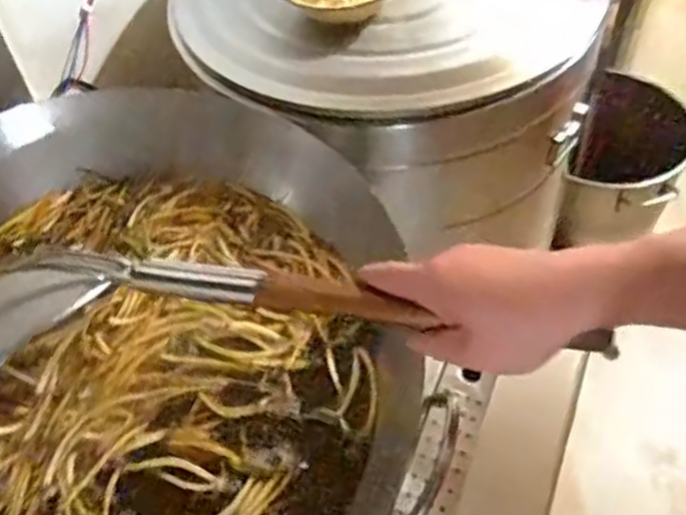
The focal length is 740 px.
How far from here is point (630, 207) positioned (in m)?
1.54

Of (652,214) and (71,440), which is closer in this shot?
(71,440)

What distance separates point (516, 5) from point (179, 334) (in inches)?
26.08

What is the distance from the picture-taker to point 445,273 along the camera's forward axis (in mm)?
465

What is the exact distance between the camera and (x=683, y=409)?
1541 mm

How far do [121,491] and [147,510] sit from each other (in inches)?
1.08

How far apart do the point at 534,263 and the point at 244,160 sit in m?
0.42

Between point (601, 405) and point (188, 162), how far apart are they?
1085 millimetres

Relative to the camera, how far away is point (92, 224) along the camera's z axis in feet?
2.57

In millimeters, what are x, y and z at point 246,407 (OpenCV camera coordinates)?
(-84, 126, 635)

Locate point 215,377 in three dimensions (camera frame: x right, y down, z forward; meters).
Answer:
(-0.114, 0.104, 0.651)

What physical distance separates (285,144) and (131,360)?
0.28 metres

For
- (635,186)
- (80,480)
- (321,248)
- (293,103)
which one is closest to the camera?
(80,480)

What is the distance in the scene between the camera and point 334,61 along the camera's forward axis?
921 millimetres

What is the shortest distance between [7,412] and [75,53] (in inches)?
25.21

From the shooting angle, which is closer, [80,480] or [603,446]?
[80,480]

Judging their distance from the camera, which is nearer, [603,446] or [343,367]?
[343,367]

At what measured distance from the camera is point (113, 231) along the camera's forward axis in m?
0.77

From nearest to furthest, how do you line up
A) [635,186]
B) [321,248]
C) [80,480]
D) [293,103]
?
[80,480], [321,248], [293,103], [635,186]

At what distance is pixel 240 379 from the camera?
649 millimetres

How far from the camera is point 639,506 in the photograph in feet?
4.88

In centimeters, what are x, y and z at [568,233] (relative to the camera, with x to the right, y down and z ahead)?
(45.2, -5.3, 156.3)

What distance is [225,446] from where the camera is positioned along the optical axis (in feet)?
2.02
